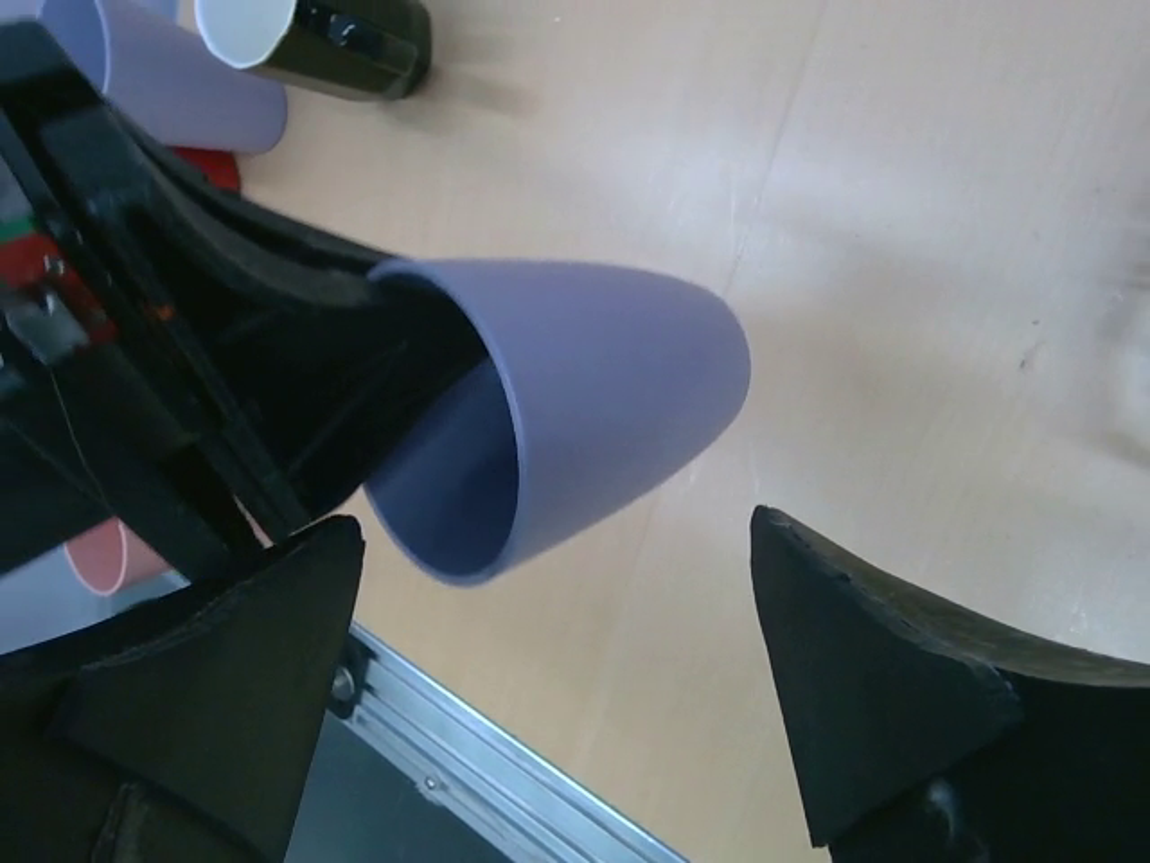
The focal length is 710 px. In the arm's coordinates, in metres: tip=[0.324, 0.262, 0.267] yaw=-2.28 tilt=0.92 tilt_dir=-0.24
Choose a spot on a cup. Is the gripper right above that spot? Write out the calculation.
Cup: at (593, 387)
Going straight down, the gripper lands at: (559, 526)
Gap right in the picture ≈ 0.003 m
Gap up in the picture ≈ 0.029 m
Picture right, in the arm's axes = (cos(yaw), sin(yaw)) = (cos(-2.28), sin(-2.28)) = (-0.651, -0.759)
Picture up, in the arm's axes = (-sin(yaw), cos(yaw)) = (0.759, -0.651)
Move = gap right * picture right + gap up * picture up = 0.003 * (-0.651, -0.759) + 0.029 * (0.759, -0.651) = (0.020, -0.021) m
Goal = tip + move = (0.324, 0.262) + (0.020, -0.021) = (0.344, 0.241) m
Distance to move = sqrt(0.020^2 + (-0.021)^2) = 0.029 m
Lined up (within 0.02 m)? 0.029 >= 0.02, so no
